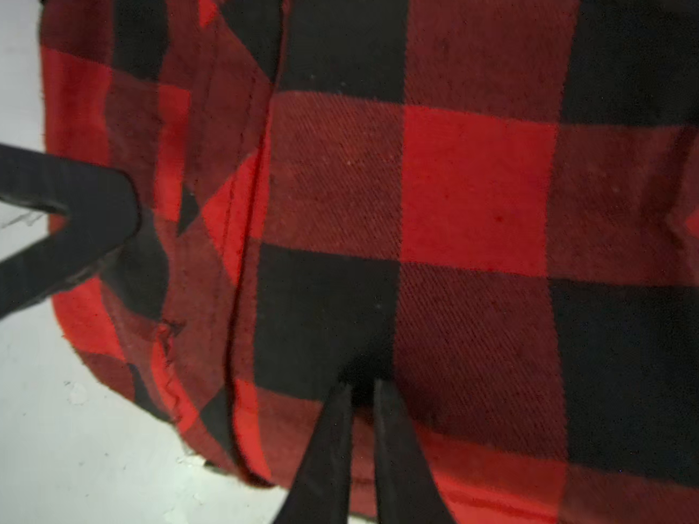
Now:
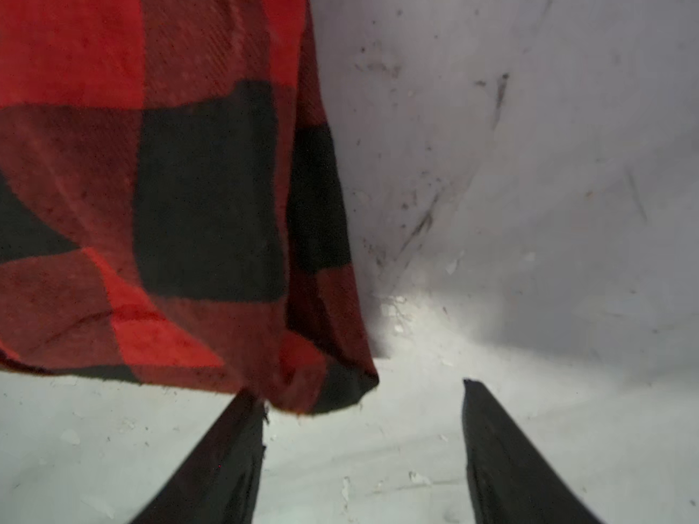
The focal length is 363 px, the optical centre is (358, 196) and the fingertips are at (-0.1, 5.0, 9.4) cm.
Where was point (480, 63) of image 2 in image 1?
out of view
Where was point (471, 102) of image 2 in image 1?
out of view
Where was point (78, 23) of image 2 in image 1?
[489, 194]
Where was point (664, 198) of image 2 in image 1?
out of view
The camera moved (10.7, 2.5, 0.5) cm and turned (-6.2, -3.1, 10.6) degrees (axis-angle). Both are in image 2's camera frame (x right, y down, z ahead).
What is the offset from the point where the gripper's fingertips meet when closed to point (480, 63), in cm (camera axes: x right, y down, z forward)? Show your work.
Same point in image 1: out of view, so can't triangulate
Depth by eye ≈ 9.2 cm
Right of the camera ≈ 3.1 cm
Down from the camera ≈ -3.1 cm
From the fingertips = (right, down, depth) − fingertips = (3.1, -3.1, 9.2) − (-0.1, 5.0, 9.4) = (3.2, -8.1, -0.2) cm
Would the fingertips close on that exact spot? no
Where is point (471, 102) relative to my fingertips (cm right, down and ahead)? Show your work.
Same point in image 1: out of view, so can't triangulate
Depth by eye ≈ 9.4 cm
Right of the camera ≈ 2.9 cm
Down from the camera ≈ -2.3 cm
From the fingertips = (right, down, depth) − fingertips = (2.9, -2.3, 9.4) − (-0.1, 5.0, 9.4) = (3.0, -7.3, 0.0) cm
Would the fingertips close on that exact spot? no
